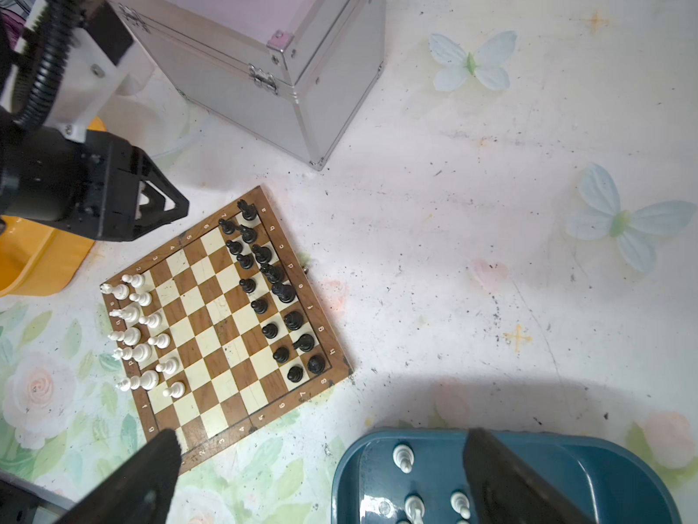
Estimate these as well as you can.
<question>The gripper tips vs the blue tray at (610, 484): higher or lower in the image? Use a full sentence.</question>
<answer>In the image, the gripper tips appear higher than the blue tray at (610, 484).</answer>
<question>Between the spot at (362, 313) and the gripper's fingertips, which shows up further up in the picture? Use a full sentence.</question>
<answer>In the picture, the spot at (362, 313) appears further up.</answer>
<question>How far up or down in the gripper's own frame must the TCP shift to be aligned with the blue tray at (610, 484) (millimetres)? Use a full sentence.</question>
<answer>For the arm to point straight at the blue tray at (610, 484), its up/down shift in the gripper's own frame is 170 mm down.</answer>
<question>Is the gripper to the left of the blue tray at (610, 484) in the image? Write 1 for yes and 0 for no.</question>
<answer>1</answer>
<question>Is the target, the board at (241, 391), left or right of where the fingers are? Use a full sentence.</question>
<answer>To line up with the board at (241, 391), the gripper must shift left.</answer>
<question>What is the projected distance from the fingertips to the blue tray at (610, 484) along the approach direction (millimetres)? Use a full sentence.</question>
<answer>For the fingertips to be even with the blue tray at (610, 484), the arm must advance 83 mm.</answer>
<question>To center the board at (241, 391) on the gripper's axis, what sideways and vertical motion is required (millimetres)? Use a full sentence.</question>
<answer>In the gripper frame, pointing the fingers straight at the board at (241, 391) calls for a shift of 85 mm left and 161 mm down.</answer>
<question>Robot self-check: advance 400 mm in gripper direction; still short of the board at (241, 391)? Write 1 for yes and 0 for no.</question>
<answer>0</answer>
